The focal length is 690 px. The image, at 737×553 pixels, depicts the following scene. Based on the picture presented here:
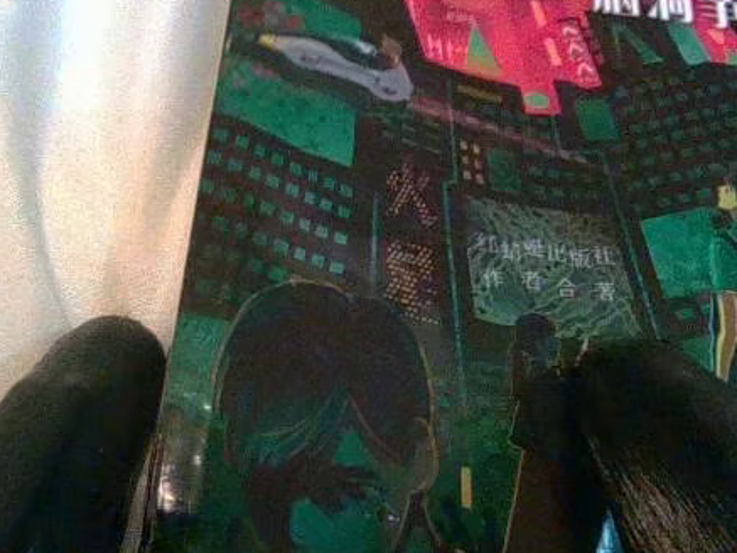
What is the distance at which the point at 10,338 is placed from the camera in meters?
0.094

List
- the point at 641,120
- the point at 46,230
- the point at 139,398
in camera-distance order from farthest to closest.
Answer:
the point at 641,120 > the point at 46,230 > the point at 139,398

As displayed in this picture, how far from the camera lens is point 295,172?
0.345 feet

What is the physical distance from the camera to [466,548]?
87 millimetres

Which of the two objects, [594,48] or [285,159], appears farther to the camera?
[594,48]

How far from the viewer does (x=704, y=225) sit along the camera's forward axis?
120mm

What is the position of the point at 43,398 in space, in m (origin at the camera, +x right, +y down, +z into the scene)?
(-0.035, 0.013, 0.071)

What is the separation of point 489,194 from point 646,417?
0.151ft

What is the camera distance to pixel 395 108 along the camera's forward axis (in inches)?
4.58

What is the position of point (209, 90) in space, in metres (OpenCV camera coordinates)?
(-0.026, -0.030, 0.112)

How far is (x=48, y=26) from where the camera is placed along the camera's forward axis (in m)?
0.114

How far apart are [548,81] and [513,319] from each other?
49 mm

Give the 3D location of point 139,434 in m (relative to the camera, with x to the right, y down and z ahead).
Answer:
(-0.027, 0.019, 0.079)

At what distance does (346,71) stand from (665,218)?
0.059m

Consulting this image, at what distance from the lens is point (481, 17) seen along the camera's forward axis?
0.130 metres

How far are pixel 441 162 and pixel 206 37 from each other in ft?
0.148

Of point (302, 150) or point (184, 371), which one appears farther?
point (302, 150)

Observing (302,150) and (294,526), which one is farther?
(302,150)

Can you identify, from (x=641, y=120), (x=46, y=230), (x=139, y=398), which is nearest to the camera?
(x=139, y=398)

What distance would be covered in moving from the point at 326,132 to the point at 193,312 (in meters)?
0.038

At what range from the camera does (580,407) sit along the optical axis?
0.314 feet

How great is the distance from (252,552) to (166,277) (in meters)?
0.042

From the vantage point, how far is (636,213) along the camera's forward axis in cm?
11.9
